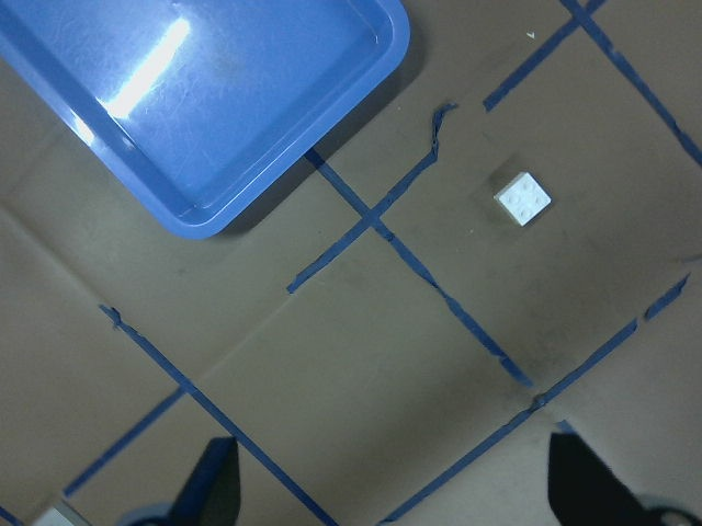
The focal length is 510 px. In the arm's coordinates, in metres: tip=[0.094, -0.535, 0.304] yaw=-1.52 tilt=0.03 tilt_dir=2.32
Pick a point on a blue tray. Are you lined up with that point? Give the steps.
Blue tray: at (199, 98)
Spot straight below the gripper: (375, 282)
Error right in the picture ≈ -0.150 m
Error up in the picture ≈ 0.166 m
Picture right, in the arm's axes = (cos(yaw), sin(yaw)) = (cos(-1.52), sin(-1.52)) = (0.051, -0.999)
Picture up, in the arm's axes = (-sin(yaw), cos(yaw)) = (0.999, 0.051)
Move = error right × picture right + error up × picture up = -0.150 × (0.051, -0.999) + 0.166 × (0.999, 0.051) = (0.158, 0.158) m
Target = tip + move = (0.094, -0.535) + (0.158, 0.158) = (0.252, -0.377) m
Distance to move = √(0.158² + 0.158²) = 0.223 m
Lined up (within 0.02 m)? 0.223 ≥ 0.02, so no
